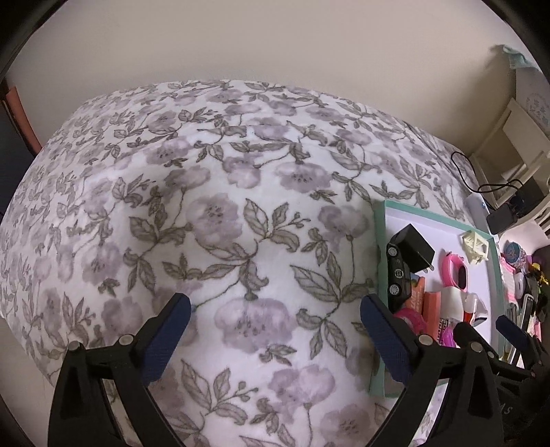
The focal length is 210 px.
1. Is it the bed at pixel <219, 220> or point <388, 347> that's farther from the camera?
the bed at pixel <219, 220>
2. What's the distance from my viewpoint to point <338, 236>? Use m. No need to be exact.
0.24 meters
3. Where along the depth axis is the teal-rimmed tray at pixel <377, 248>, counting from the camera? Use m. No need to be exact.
0.24 meters
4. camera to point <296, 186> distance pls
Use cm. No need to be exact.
27 centimeters
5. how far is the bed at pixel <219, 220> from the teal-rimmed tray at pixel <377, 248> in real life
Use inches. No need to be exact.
8 inches
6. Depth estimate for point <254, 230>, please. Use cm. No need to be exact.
24 centimeters
